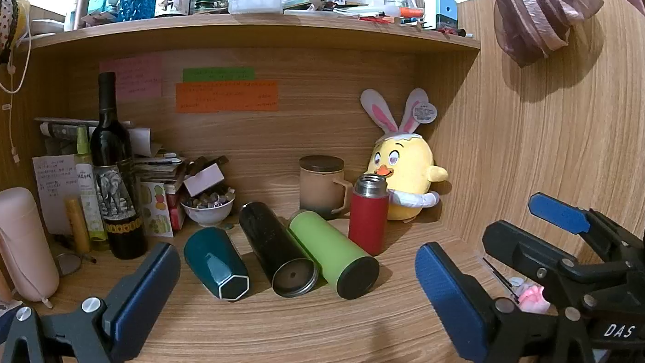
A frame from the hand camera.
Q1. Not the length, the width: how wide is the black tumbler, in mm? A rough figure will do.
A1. 56 mm

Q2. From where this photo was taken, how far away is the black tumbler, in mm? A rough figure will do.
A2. 343 mm

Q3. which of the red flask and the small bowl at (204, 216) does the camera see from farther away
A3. the small bowl

